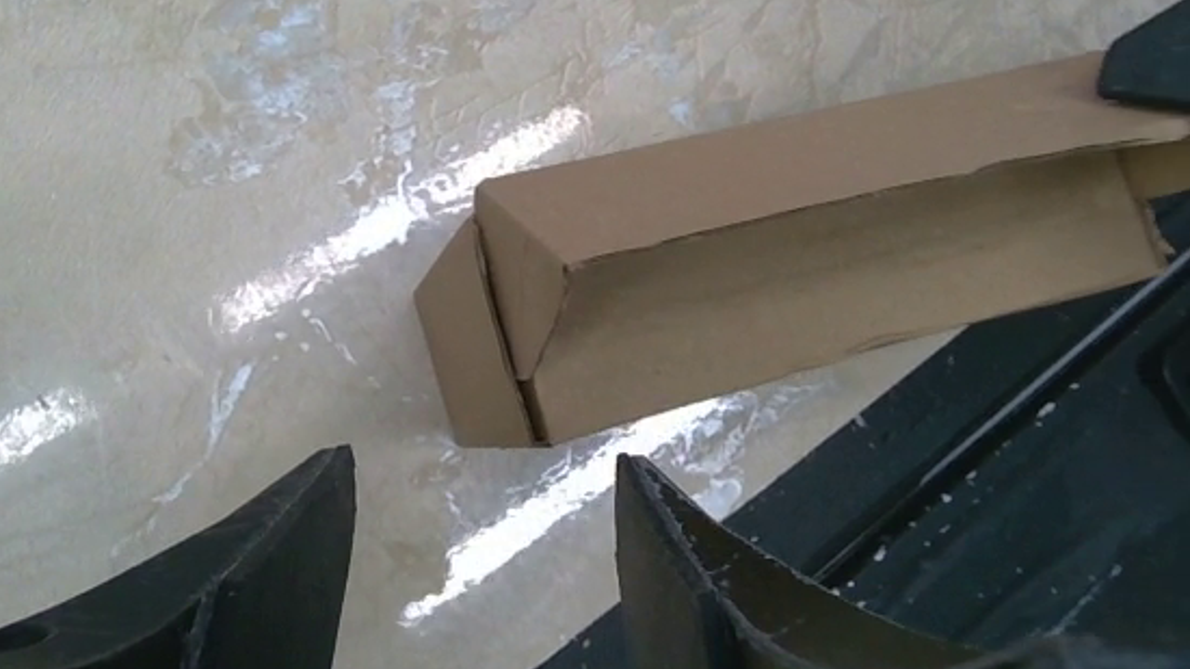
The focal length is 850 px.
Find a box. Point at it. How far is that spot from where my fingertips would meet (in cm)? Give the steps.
Where the fingertips would meet: at (481, 471), depth ≈ 14.8 cm
Box: at (609, 291), depth ≈ 17.6 cm
Ahead = object depth - fingertip depth = 17.6 - 14.8 = 2.8 cm
Right of the fingertips ≈ 2.5 cm
Down from the fingertips ≈ -3.3 cm
Total distance = sqrt(ahead^2 + right^2 + down^2) = sqrt(2.8^2 + 2.5^2 + (-3.3)^2) = 5.0 cm
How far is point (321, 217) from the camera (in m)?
0.257
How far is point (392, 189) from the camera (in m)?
0.263
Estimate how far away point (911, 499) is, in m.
0.295
